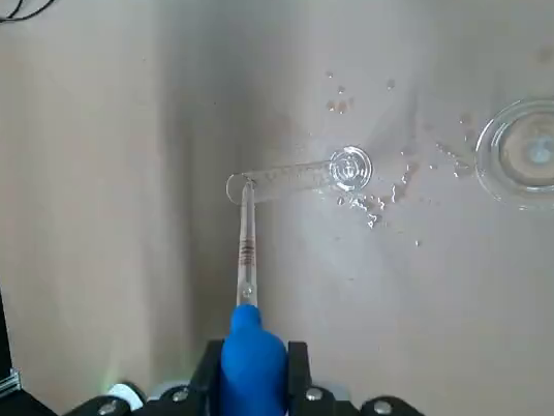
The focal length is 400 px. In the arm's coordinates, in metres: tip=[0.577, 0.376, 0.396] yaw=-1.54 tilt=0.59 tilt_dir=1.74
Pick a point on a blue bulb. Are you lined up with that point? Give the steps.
Blue bulb: at (251, 369)
Where the gripper would land: (456, 212)
Offset right in the image ≈ 0.013 m, after correcting for the viewing angle (in raw pixels, the point is left of the landing spot)
Offset up in the image ≈ 0.012 m, after correcting for the viewing angle (in raw pixels, the point is below the landing spot)
Image right, in the arm's axes = (cos(yaw), sin(yaw)) = (cos(-1.54), sin(-1.54)) = (0.031, -1.000)
Image up, in the arm's axes = (-sin(yaw), cos(yaw)) = (1.000, 0.031)
Move = offset right × image right + offset up × image up = 0.013 × (0.031, -1.000) + 0.012 × (1.000, 0.031) = (0.012, -0.013) m
New position = tip + move = (0.577, 0.376) + (0.012, -0.013) = (0.589, 0.363) m
Length of the move = √(0.012² + (-0.013)²) = 0.018 m
Lined up (within 0.02 m)? 0.018 < 0.02, so yes
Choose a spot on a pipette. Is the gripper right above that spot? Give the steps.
Pipette: at (249, 310)
Where the gripper would land: (456, 212)
Offset right in the image ≈ -0.009 m
Offset up in the image ≈ 0.016 m, after correcting for the viewing angle (in raw pixels, the point is below the landing spot)
Image right, in the arm's axes = (cos(yaw), sin(yaw)) = (cos(-1.54), sin(-1.54)) = (0.031, -1.000)
Image up, in the arm's axes = (-sin(yaw), cos(yaw)) = (1.000, 0.031)
Move = offset right × image right + offset up × image up = -0.009 × (0.031, -1.000) + 0.016 × (1.000, 0.031) = (0.016, 0.009) m
New position = tip + move = (0.577, 0.376) + (0.016, 0.009) = (0.593, 0.385) m
Length of the move = √(0.016² + 0.009²) = 0.018 m
Lined up (within 0.02 m)? 0.018 < 0.02, so yes
